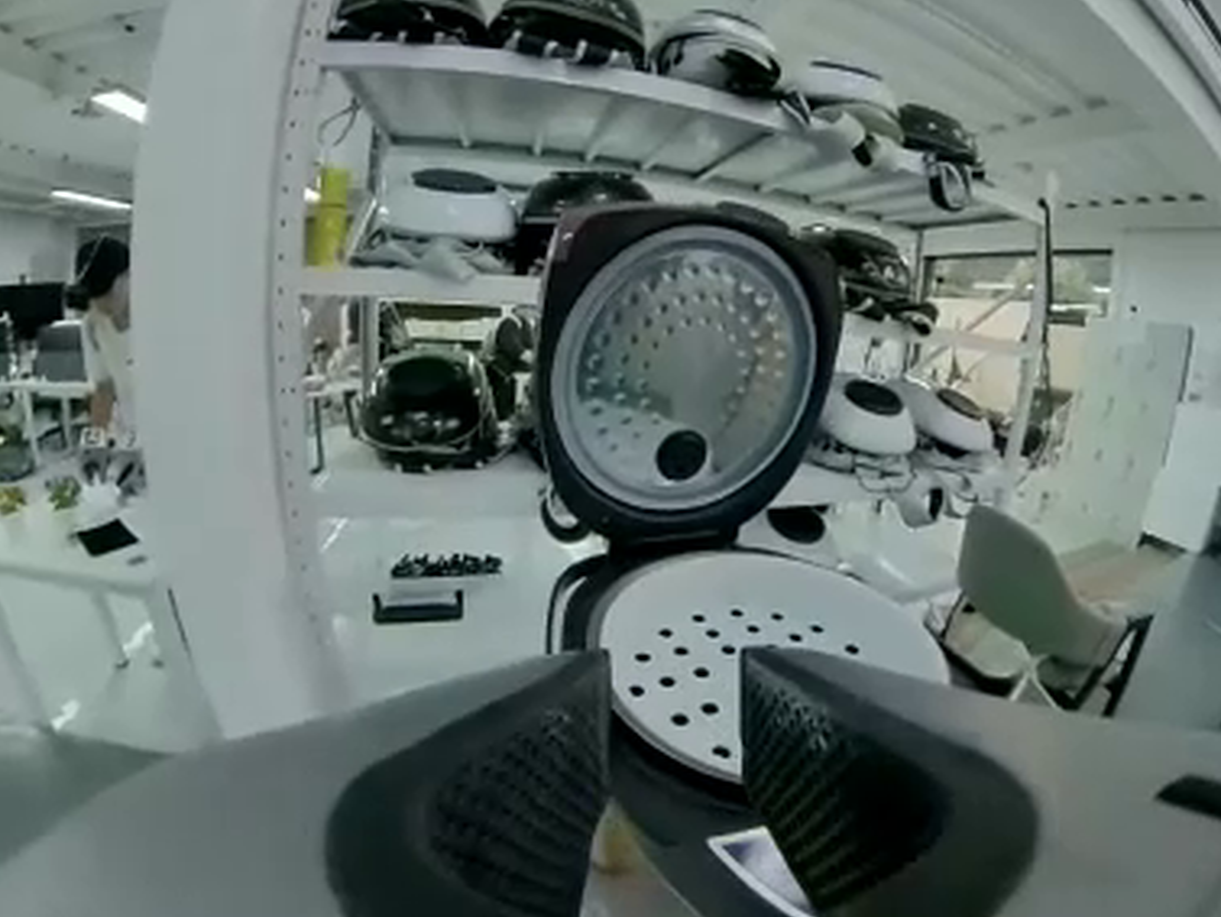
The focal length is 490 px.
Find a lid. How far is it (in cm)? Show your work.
Position in the image: (688, 325)
Endpoints: (664, 539), (703, 211)
Apparent size = √((703 − 664)² + (539 − 211)²) = 330 px
Physical size ≈ 27.1 cm
Distance = focal length × physical size / apparent size = 490 × 27.1 / 330 = 40.2 cm
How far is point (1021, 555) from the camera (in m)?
0.906
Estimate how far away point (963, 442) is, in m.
1.396
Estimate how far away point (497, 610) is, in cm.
91.4
